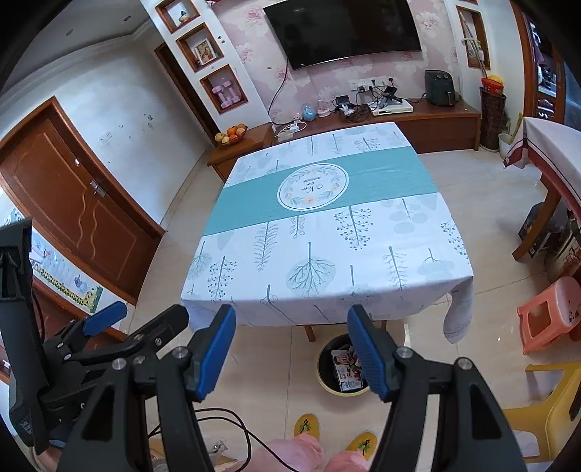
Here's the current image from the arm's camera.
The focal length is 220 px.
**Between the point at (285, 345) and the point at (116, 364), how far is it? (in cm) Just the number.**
103.1

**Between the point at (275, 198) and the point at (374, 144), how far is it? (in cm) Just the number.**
36.2

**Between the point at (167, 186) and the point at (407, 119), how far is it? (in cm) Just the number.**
258.2

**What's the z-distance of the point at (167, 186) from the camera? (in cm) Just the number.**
233.0

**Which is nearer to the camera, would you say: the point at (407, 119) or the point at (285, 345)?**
point at (285, 345)

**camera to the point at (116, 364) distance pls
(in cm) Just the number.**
6.6

